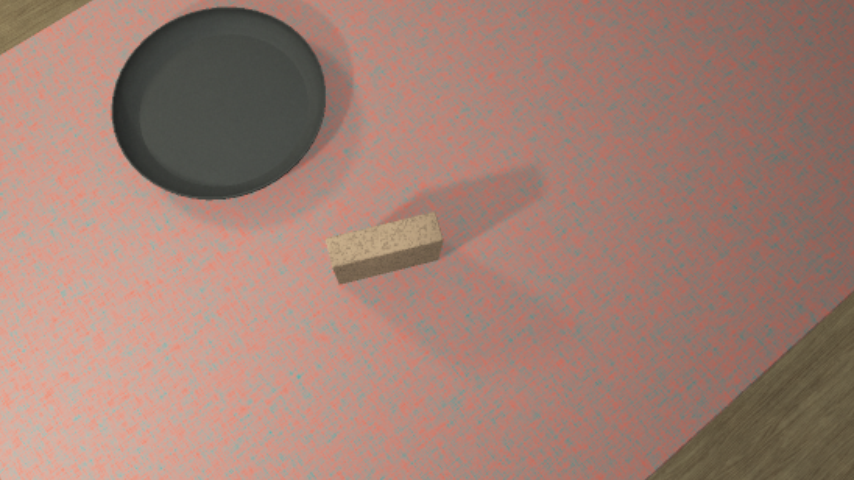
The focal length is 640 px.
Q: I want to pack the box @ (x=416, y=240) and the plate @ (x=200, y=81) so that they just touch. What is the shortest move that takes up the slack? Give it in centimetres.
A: Roughly 10.0 centimetres.
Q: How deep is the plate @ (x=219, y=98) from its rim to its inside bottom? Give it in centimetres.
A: Roughly 2.2 centimetres.
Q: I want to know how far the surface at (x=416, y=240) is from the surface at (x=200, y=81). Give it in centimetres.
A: Roughly 33.3 centimetres.
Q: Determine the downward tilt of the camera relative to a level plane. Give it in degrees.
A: Roughly 74°.
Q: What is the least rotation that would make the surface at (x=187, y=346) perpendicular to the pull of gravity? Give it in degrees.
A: Roughly 0°.
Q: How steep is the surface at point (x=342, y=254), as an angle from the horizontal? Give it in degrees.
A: Roughly 1°.
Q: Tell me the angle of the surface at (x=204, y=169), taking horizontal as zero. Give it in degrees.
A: Roughly 0°.
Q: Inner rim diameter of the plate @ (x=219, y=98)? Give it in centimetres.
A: Roughly 23.4 centimetres.
